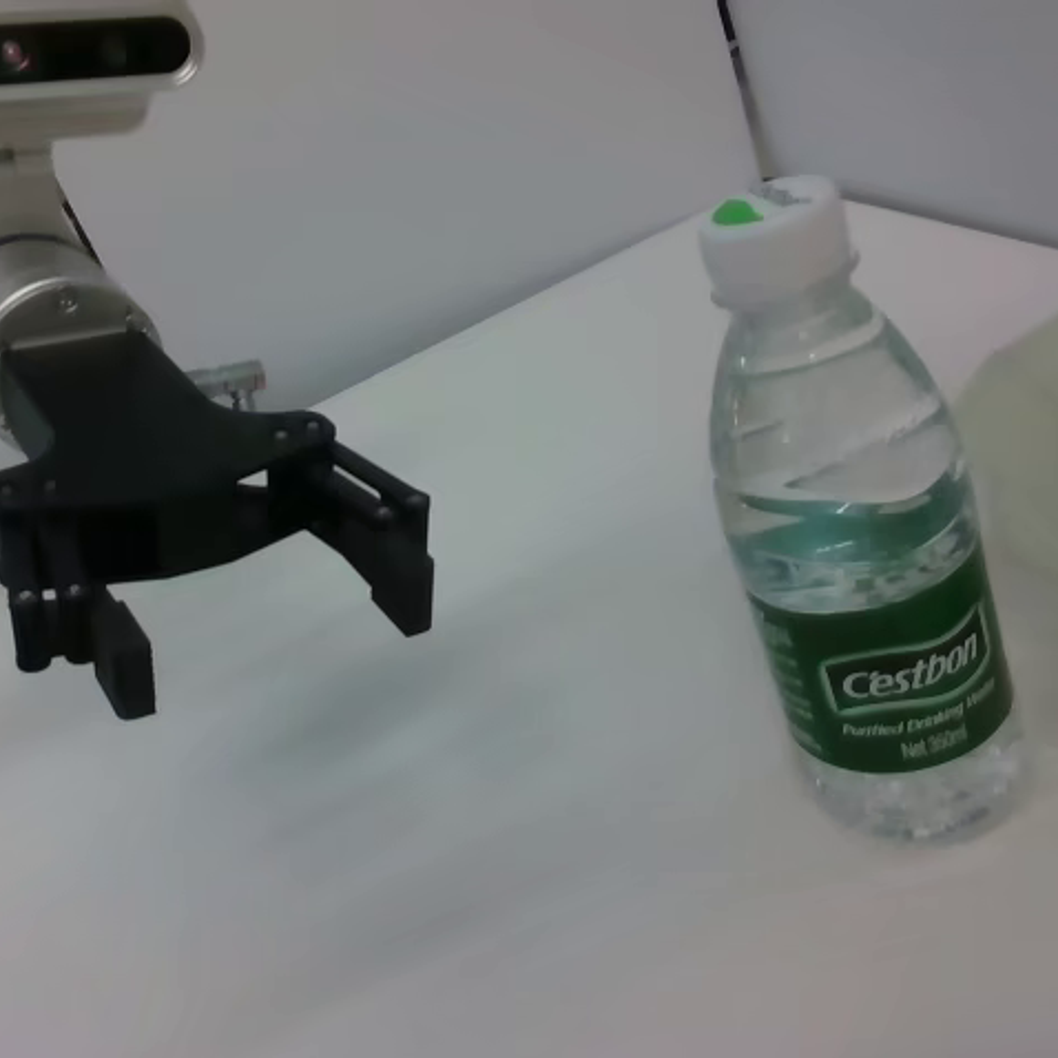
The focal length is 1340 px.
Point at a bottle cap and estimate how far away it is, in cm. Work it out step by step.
Location: (775, 242)
Edge pixels: (758, 187), (793, 292)
Span in pixels = √((793 - 758)² + (292 - 187)²) = 111 px
Physical span ≈ 2.6 cm
Distance from the camera = focal length · physical span / span in pixels = 1340 · 2.6 / 111 = 31.4 cm
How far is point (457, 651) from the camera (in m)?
0.53
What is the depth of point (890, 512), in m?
0.32
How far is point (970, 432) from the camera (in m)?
0.42
